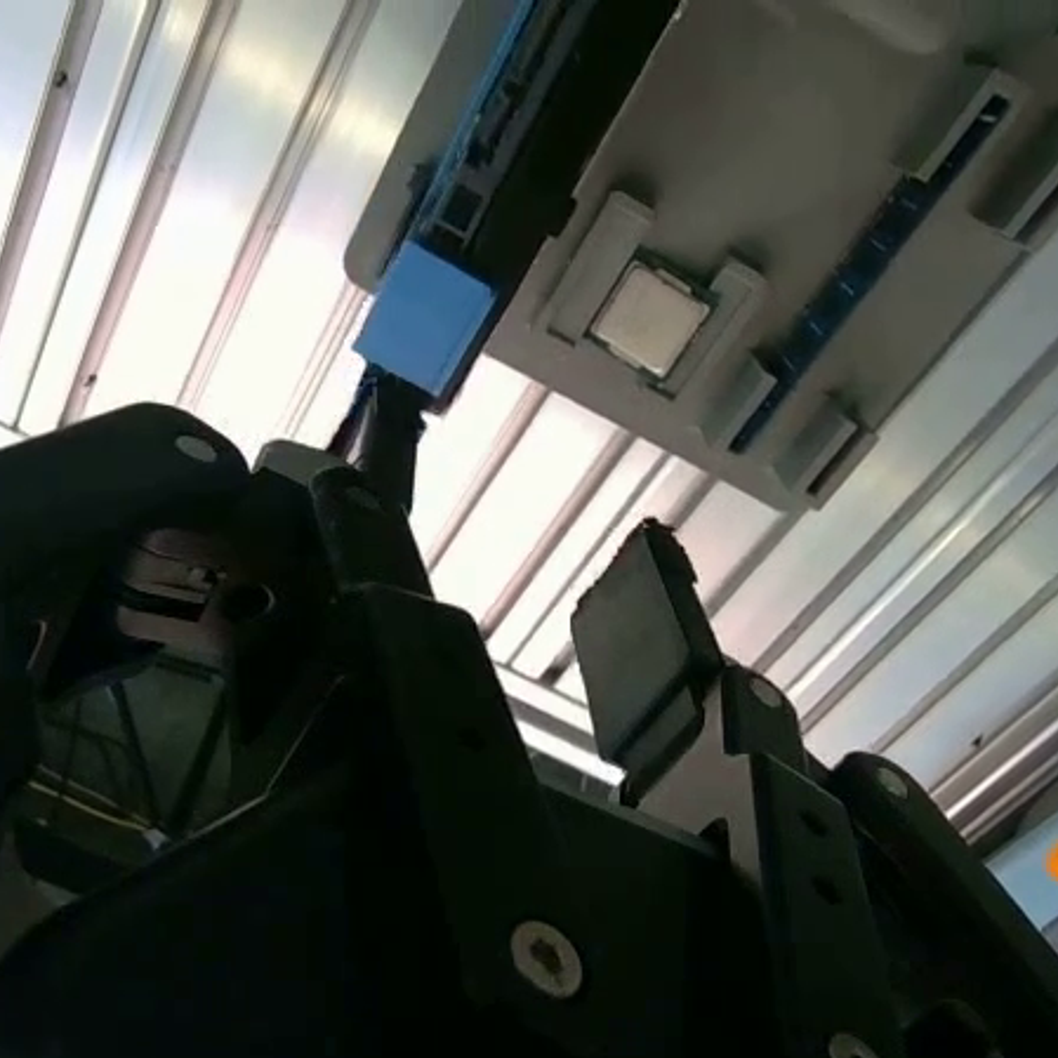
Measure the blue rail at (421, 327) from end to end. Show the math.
Real size ≈ 2.6 cm
Edge pixels: (393, 374), (458, 268)
Size in pixels = sqrt((458 - 393)^2 + (374 - 268)^2) = 124 px
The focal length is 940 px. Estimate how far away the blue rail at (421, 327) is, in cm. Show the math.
Depth = focal length * real size / size in pixels = 940 * 2.6 / 124 = 19.7 cm
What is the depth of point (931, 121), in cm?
30.0
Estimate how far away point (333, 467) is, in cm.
12.1
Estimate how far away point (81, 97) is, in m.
0.321
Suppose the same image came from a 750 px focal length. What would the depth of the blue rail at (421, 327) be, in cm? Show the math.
Depth = focal length * real size / size in pixels = 750 * 2.6 / 124 = 15.7 cm
